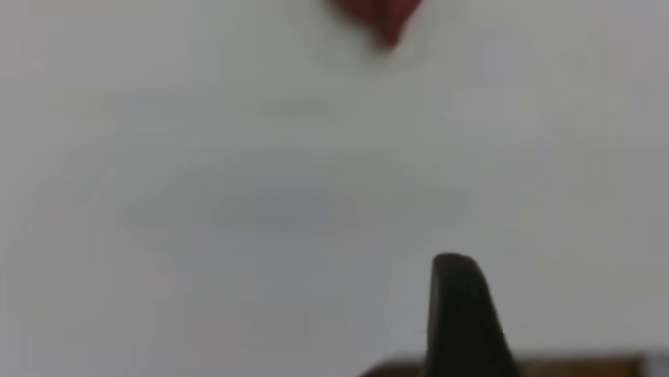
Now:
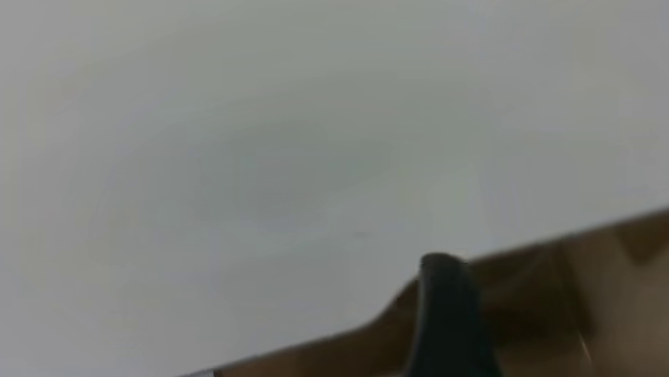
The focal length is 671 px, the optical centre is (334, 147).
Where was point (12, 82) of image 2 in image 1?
[62, 72]
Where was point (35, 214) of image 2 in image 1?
[49, 198]
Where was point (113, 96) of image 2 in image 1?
[152, 107]
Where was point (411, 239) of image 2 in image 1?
[399, 309]
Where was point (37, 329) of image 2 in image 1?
[21, 307]
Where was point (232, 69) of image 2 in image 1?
[268, 109]
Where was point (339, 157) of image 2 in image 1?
[349, 215]
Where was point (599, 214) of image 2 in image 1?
[583, 330]
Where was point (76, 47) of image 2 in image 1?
[130, 55]
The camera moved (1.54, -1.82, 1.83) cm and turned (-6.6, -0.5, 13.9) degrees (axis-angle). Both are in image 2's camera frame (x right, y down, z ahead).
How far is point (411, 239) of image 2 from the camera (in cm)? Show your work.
In image 1: (399, 309)
Lens distortion: small
Corrected for the turn = (399, 309) rotated by (6.6, 0.5, -13.9) degrees = (431, 209)
Shift in y = 209 - 239 = -30 px
Pixels from centre = 209 - 147 = 62 px
Depth = (focal length * move down - pixels from centre * move ahead) / shift = (671 * (-1.82) - 62 * 1.83) / (-30) = (-1221.22 - 113.46) / (-30) = -1334.68 / (-30) = 44.5 cm
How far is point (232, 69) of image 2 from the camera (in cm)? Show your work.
In image 1: (268, 109)
Lens distortion: small
Corrected for the turn = (268, 109) rotated by (6.6, 0.5, -13.9) degrees = (256, 48)
Shift in x = 256 - 232 = 24 px
Pixels from centre = 256 - 334 = -78 px
Depth = (focal length * move right - pixels from centre * move ahead) / shift = (671 * 1.54 - (-78) * 1.83) / 24 = (1033.34 - (-142.74)) / 24 = 1176.08 / 24 = 49.0 cm
